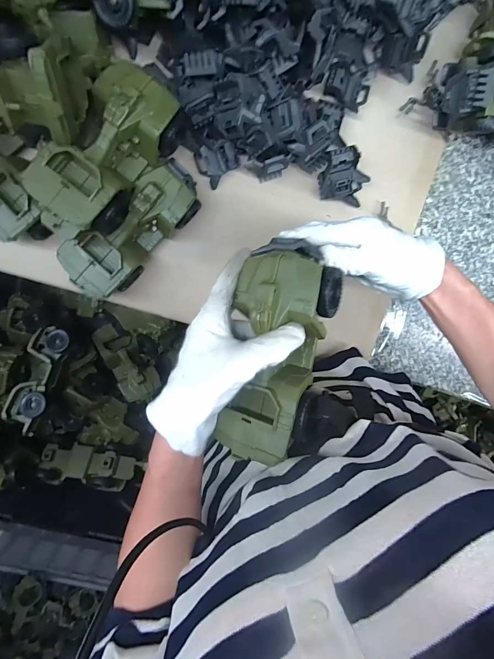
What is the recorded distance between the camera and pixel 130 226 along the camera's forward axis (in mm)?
411

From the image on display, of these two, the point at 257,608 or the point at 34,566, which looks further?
the point at 34,566

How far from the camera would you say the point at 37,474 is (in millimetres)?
648

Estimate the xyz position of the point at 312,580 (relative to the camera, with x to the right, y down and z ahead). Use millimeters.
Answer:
(36, 138, 191)

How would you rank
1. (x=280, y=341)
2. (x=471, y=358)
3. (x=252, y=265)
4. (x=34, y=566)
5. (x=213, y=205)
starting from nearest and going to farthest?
(x=280, y=341), (x=252, y=265), (x=471, y=358), (x=213, y=205), (x=34, y=566)

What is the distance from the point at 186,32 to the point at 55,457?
717 mm

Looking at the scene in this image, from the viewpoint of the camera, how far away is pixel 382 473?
9.38 inches

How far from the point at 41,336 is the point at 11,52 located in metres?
0.440

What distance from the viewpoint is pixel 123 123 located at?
34.3 centimetres

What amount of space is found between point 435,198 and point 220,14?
350 mm

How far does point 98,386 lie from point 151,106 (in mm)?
534

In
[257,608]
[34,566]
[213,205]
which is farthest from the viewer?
[34,566]

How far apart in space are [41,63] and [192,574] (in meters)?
0.424

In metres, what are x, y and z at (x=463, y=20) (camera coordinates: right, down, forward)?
(0.281, -0.402, 0.450)

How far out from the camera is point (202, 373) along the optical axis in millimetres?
276

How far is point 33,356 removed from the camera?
2.037 feet

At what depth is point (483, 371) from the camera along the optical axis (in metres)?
0.333

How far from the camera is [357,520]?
209mm

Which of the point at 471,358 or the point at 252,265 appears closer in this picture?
the point at 252,265

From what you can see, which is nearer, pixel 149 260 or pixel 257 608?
pixel 257 608

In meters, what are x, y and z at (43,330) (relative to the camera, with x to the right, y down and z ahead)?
(-0.367, 0.001, 0.625)

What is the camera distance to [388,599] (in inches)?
6.64

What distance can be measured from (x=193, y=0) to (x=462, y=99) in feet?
1.013
